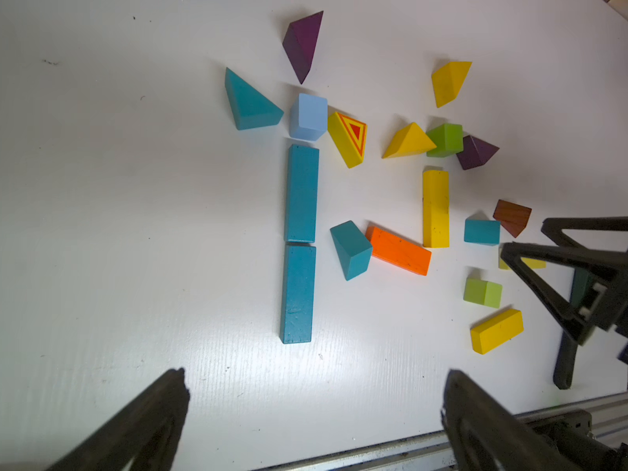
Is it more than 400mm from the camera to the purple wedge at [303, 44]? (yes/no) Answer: No.
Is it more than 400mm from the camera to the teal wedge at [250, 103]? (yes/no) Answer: No.
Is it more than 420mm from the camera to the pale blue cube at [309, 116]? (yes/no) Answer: No.
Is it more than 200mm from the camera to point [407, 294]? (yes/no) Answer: Yes.
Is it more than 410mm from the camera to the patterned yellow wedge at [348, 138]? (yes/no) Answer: No.
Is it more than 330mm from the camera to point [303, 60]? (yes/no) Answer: No.
